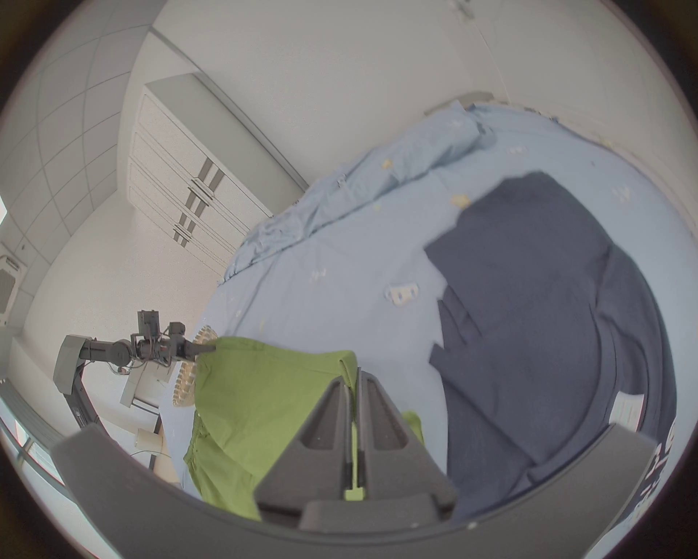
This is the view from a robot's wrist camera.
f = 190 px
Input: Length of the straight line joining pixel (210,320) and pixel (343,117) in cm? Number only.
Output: 156.0
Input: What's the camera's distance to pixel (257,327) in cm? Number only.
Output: 46.4
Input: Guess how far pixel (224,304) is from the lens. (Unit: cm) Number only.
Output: 81.3
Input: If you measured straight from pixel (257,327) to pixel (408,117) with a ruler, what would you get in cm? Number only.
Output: 150.4
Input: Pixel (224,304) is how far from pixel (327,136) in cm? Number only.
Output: 135.8
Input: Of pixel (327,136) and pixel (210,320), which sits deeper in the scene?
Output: pixel (327,136)
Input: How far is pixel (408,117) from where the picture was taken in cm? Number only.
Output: 100.5
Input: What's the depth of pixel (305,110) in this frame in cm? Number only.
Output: 107.8
